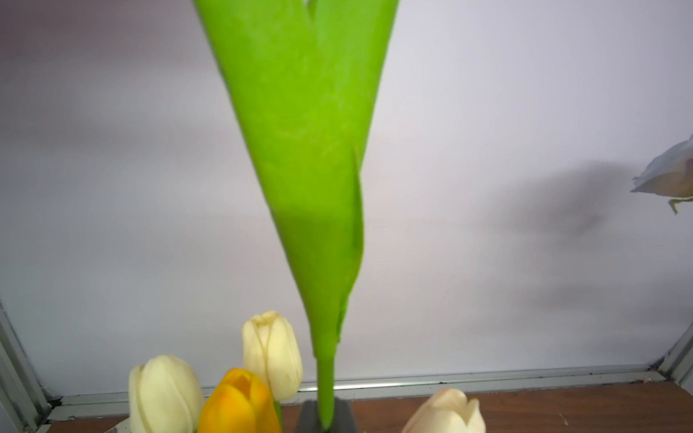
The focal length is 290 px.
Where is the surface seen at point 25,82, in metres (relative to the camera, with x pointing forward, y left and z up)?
(0.275, 0.323, 0.126)

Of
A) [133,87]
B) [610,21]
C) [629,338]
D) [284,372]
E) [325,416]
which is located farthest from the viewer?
[629,338]

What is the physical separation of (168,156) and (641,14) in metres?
0.55

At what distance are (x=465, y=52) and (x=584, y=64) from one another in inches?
5.87

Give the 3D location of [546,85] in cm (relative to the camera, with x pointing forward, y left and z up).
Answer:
(37.7, -23.6, 14.3)

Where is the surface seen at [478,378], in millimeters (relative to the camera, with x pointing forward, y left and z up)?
(532, -245, -284)

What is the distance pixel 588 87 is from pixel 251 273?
1.579 ft

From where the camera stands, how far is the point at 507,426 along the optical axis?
455mm

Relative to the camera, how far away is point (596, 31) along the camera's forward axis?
0.37 metres

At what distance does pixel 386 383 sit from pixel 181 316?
36.1 cm

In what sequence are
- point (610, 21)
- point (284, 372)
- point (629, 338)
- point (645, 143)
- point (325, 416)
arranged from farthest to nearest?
1. point (629, 338)
2. point (645, 143)
3. point (610, 21)
4. point (284, 372)
5. point (325, 416)

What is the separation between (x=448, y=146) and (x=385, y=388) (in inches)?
15.26

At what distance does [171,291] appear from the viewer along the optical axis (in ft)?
1.25

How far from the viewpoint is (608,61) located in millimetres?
381

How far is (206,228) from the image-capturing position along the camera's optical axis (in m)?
0.36

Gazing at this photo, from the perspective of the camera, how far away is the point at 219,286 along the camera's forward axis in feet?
1.29

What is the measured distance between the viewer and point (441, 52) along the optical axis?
1.120ft

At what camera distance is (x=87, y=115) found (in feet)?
0.97

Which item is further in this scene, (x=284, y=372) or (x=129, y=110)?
(x=129, y=110)

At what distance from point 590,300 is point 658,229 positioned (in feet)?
0.45

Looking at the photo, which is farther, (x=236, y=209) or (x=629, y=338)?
(x=629, y=338)

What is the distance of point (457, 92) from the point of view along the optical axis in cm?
36.0

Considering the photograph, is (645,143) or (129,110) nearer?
(129,110)
